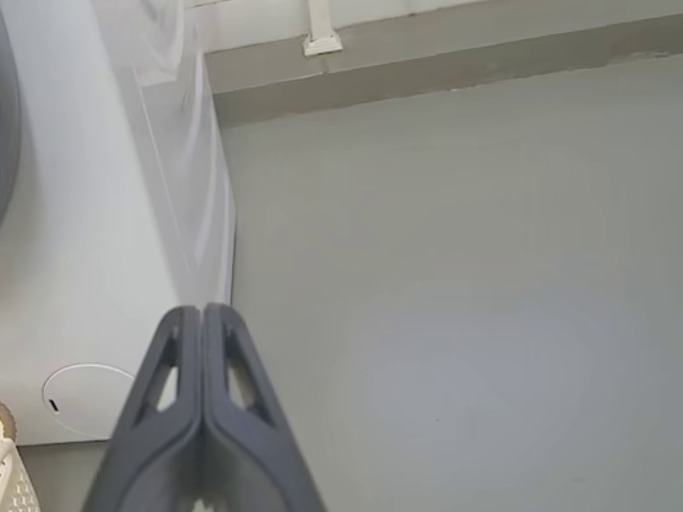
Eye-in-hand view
Next: point x=447, y=189 or point x=178, y=206, which is closer to the camera?
It looks like point x=178, y=206 is nearer.

Estimate the true distance between point x=178, y=206 and point x=64, y=277. [inches] A rough figure will do.
It's about 4 in.

Where along the depth axis is point x=626, y=496, counting from the camera? [inches] A rough figure will do.
The camera is 22 in from point x=626, y=496.

Give the depth of point x=64, y=277 relative to the camera. [inches] A rough figure will do.
About 19 in.

